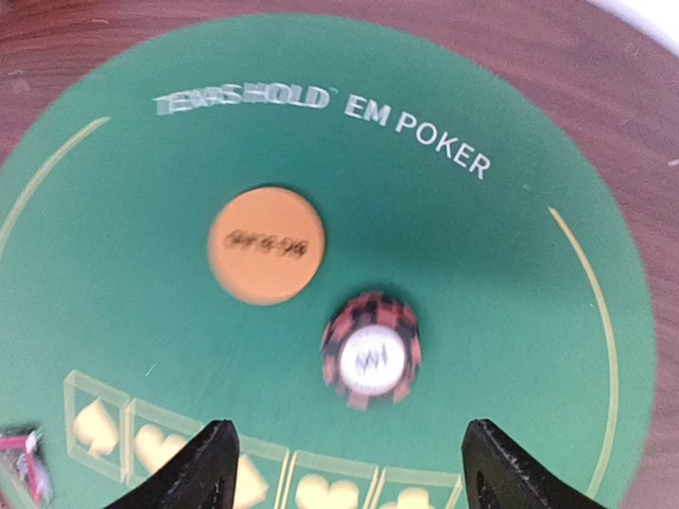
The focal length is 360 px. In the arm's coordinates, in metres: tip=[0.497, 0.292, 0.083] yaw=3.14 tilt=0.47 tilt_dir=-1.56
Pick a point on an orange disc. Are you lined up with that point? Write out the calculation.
Orange disc: pixel (267, 235)
Spot straight below the gripper: (351, 392)
Offset right in the picture ≈ -0.034 m
Offset up in the picture ≈ 0.065 m
Picture right, in the arm's axes = (cos(yaw), sin(yaw)) = (cos(3.14), sin(3.14)) = (-1.000, 0.002)
Picture up, in the arm's axes = (-sin(yaw), cos(yaw)) = (-0.002, -1.000)
Move = offset right · picture right + offset up · picture up = -0.034 · (-1.000, 0.002) + 0.065 · (-0.002, -1.000) = (0.034, -0.065) m
Goal = tip + move = (0.497, 0.292) + (0.034, -0.065) = (0.531, 0.227) m
Distance to move = √(0.034² + (-0.065)²) = 0.073 m
Lined up (within 0.02 m)? 0.073 ≥ 0.02, so no
